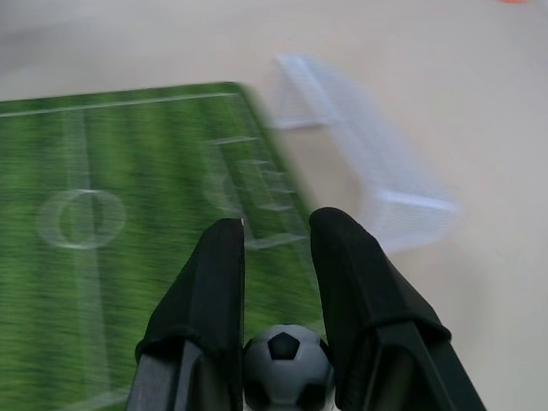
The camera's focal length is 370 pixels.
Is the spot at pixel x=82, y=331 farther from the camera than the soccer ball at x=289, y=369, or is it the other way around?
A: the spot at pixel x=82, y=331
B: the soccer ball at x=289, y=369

A

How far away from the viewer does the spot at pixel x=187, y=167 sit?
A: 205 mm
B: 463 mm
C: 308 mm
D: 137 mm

A

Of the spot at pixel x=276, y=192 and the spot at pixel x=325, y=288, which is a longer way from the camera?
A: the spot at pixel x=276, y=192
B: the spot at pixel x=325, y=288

A

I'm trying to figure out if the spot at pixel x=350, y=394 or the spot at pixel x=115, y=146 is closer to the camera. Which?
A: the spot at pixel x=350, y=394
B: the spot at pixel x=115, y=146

A

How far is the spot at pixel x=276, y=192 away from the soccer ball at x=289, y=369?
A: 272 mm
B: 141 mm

B

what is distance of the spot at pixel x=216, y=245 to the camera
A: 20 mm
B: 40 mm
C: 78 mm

C

